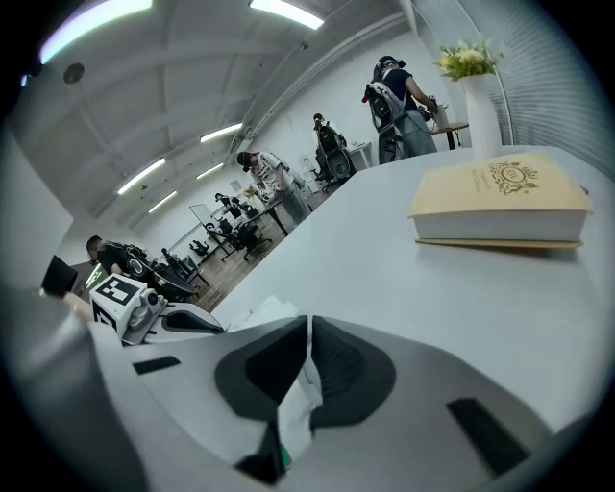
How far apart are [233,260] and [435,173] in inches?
146.56

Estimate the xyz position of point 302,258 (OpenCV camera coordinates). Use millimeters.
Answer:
(-18, 27, 306)

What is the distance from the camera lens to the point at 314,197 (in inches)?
161.55

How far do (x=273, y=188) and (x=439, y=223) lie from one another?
2.28 m

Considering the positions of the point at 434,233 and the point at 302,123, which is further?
the point at 302,123

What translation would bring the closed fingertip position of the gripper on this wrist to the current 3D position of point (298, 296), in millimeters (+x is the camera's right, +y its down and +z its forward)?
(-12, 27, 117)

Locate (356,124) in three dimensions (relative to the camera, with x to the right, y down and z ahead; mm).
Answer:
(1089, -2928, 2805)

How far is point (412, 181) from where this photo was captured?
1.084 ft

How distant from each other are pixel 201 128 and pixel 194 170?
2.22 m

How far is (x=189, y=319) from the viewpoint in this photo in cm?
16.9

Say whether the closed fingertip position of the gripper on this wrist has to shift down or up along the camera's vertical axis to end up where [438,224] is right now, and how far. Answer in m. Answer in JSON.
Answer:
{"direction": "up", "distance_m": 0.080}

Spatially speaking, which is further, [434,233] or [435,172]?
[435,172]

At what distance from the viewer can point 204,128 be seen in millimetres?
3103

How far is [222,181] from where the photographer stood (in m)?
5.67

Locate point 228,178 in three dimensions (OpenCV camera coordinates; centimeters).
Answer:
(-379.8, -314.5, 583.4)

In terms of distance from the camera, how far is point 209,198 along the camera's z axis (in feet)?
17.32

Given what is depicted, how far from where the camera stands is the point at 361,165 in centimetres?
332.5

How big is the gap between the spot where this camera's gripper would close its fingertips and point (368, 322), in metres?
0.08

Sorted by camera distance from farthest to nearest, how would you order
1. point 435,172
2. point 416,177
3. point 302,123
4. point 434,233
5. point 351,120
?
1. point 302,123
2. point 351,120
3. point 416,177
4. point 435,172
5. point 434,233

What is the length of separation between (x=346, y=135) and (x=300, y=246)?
13.344ft

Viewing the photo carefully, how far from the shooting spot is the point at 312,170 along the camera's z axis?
395.1 centimetres

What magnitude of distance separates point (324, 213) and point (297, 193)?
1.94 meters

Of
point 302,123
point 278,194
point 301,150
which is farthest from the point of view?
point 301,150

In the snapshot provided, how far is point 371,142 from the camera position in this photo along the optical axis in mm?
2913

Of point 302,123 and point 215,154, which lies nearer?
point 302,123

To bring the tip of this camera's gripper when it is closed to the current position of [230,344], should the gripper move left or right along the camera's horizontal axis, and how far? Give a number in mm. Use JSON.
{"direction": "left", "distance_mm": 33}

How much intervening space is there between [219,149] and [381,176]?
6.94 meters
